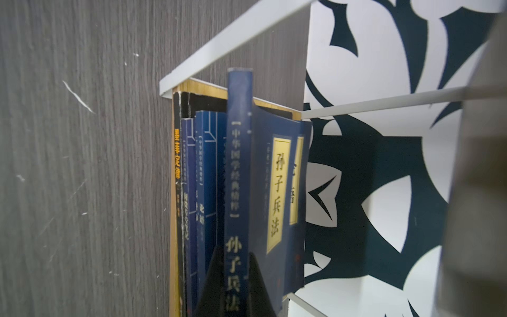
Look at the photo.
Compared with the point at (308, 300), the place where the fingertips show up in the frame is higher.
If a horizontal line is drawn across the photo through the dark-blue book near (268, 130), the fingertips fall below it.
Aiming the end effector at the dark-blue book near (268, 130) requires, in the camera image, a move up.
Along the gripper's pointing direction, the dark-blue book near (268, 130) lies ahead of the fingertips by 6.2 centimeters.
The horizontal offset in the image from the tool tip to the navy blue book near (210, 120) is 2.0 centimeters to the left.
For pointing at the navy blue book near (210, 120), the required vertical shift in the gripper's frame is up.
